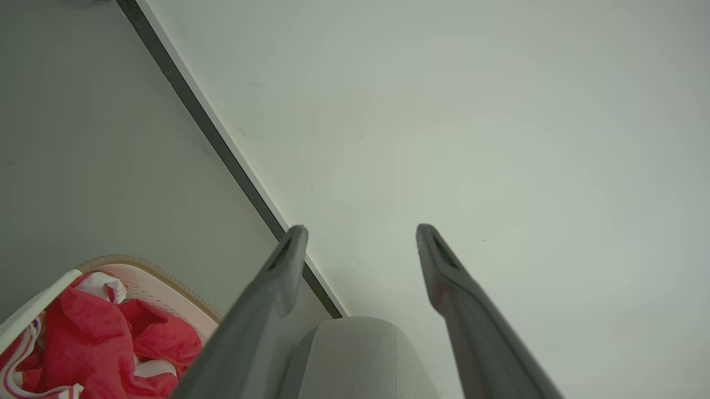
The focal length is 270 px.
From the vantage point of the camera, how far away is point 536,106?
58.5 centimetres

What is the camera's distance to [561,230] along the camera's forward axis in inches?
29.37

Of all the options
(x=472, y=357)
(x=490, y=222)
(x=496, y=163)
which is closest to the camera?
(x=472, y=357)

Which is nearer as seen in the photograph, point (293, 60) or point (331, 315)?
point (293, 60)

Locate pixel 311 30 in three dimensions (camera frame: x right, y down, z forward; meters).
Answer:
(-0.091, -0.379, 0.552)

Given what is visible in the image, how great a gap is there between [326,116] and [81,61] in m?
0.473

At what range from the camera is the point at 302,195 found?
2.523 feet

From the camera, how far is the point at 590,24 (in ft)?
1.616

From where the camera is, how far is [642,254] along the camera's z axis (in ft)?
2.481

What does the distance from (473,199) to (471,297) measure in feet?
2.338

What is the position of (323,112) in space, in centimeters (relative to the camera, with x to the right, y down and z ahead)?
(-7.5, -23.7, 64.1)

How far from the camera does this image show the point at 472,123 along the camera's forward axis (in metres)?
0.620

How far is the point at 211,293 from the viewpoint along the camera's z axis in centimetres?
59.0

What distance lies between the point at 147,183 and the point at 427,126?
0.610 metres

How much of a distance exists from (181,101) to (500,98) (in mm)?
752

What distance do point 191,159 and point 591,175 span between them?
0.980m

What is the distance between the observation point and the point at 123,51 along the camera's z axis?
547 millimetres

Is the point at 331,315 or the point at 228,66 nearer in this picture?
the point at 228,66

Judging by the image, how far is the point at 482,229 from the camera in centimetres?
77.0

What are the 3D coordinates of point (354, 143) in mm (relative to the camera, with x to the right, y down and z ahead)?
(-3, -172, 673)

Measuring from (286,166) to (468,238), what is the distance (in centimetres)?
55.8

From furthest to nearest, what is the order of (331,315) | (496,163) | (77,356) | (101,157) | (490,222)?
(331,315), (490,222), (496,163), (101,157), (77,356)

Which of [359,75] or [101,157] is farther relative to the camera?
[359,75]
